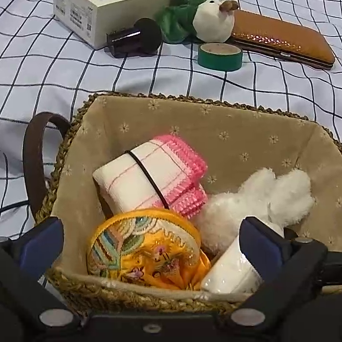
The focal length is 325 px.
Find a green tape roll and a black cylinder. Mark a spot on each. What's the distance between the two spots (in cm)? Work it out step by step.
Green tape roll: pixel (219, 56), depth ≈ 31.1 cm
Black cylinder: pixel (135, 36), depth ≈ 32.2 cm
Gap in the image plane ≈ 8.9 cm
Depth gap = 32.2 - 31.1 = 1.1 cm
Total distance = sqrt(gap in the image plane^2 + depth gap^2) = sqrt(8.9^2 + 1.1^2) = 9.0 cm
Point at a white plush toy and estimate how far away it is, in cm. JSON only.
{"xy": [259, 204], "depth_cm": 24.0}
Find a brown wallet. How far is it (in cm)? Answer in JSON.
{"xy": [281, 40], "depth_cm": 36.6}
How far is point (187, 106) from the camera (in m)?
0.29
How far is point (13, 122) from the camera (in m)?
0.28
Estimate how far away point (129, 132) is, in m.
0.29
